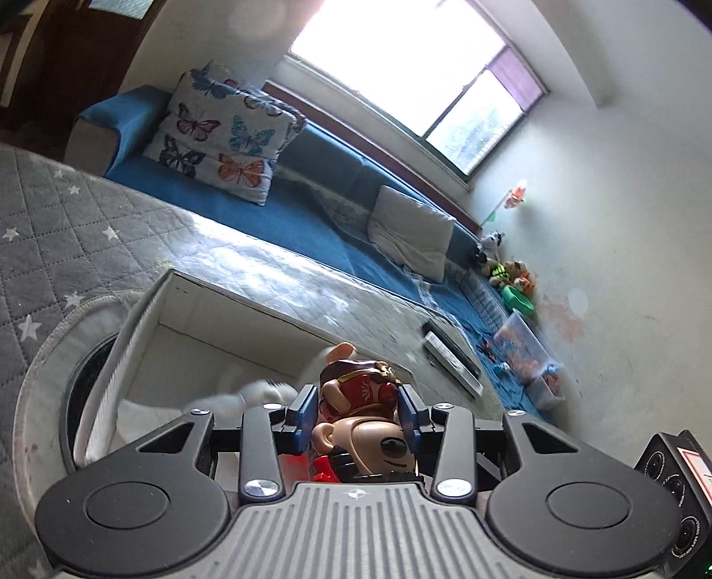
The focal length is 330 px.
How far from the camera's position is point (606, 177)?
176.9 cm

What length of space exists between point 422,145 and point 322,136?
4.085 feet

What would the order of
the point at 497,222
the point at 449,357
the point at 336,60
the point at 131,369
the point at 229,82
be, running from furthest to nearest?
the point at 497,222
the point at 336,60
the point at 229,82
the point at 449,357
the point at 131,369

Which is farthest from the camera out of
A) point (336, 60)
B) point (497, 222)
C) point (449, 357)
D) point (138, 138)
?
point (497, 222)

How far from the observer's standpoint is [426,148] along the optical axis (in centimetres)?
256.6

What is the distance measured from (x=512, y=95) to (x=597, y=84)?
878 millimetres

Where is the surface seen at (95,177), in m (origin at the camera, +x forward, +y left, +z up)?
(0.341, 0.388, 0.203)

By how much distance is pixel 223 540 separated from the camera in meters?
0.044

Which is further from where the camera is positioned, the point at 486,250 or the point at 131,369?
the point at 486,250

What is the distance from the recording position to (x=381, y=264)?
173.7 centimetres

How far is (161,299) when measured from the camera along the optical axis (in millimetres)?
248

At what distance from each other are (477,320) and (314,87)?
1.957 m

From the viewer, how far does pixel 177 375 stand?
260 millimetres

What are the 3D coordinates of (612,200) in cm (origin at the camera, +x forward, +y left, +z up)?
(172.2, -179.0, 81.1)

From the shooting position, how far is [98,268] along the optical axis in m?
0.268

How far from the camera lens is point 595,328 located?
1.701 metres

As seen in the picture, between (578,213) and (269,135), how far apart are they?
6.887ft

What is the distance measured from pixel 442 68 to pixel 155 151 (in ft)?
7.726

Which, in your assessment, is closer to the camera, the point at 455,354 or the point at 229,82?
the point at 455,354

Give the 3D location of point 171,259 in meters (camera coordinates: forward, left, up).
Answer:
(0.353, 0.226, 0.067)

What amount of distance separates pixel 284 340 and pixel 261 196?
122.7 centimetres

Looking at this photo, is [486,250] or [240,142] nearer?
[240,142]

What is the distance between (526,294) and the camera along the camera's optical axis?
2160 mm
